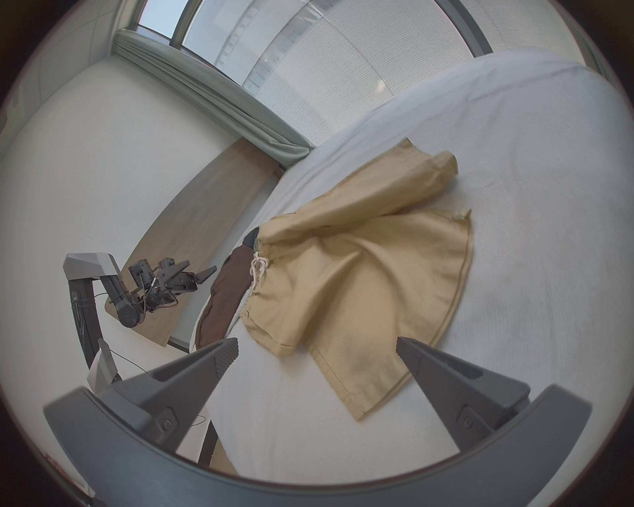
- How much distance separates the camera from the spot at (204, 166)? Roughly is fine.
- Approximately 98 cm.
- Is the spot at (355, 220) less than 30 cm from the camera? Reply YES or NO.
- YES
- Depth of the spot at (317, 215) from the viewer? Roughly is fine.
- 26 cm from the camera.
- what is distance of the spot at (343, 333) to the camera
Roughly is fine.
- 18 cm, roughly.
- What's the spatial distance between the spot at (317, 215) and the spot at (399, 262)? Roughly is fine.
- approx 14 cm
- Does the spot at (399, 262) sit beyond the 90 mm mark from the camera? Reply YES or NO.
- YES
